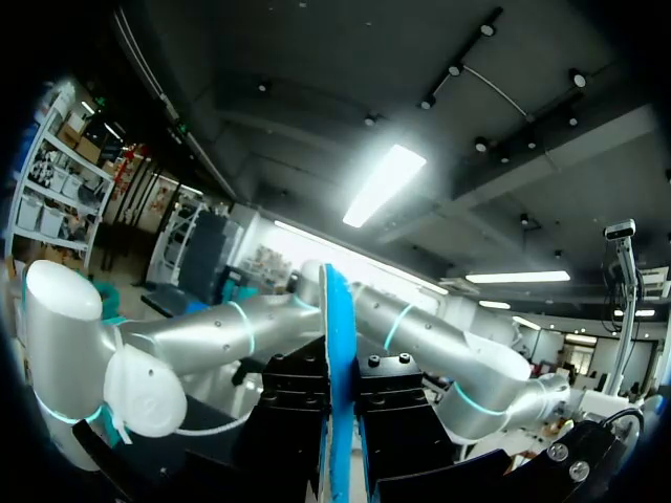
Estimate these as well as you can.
Work out how far point (257, 141) is from the camera's viewpoint. Use cm.
The z-distance from the camera to point (257, 141) is 301 centimeters.
For this image, determine the depth of point (220, 166). Use cm.
Point (220, 166) has a depth from the camera of 326 centimeters.
What's the distance to point (254, 228) from the camera position? Use cm.
The distance from the camera to point (254, 228) is 489 centimeters.
How far is point (220, 124) from me, looking through this camera? Use cm.
Point (220, 124) appears at a camera distance of 261 centimeters.
farther from camera: point (153, 236) than point (453, 128)? (yes/no)
yes
Distance between point (153, 236) and point (220, 124) please
Use cm.
The actual distance between point (153, 236) and point (220, 124) is close to 284 centimeters.
